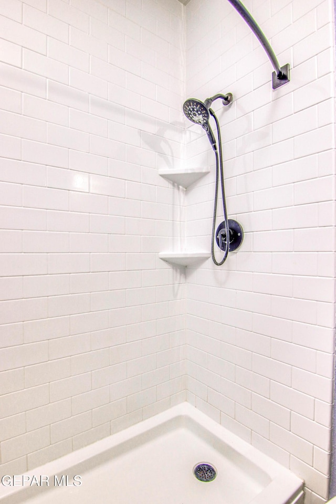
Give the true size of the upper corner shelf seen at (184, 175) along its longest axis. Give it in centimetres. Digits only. 23
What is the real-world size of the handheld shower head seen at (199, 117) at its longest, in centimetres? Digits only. 23
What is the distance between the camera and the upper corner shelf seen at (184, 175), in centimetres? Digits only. 147
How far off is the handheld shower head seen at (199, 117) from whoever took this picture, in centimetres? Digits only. 127
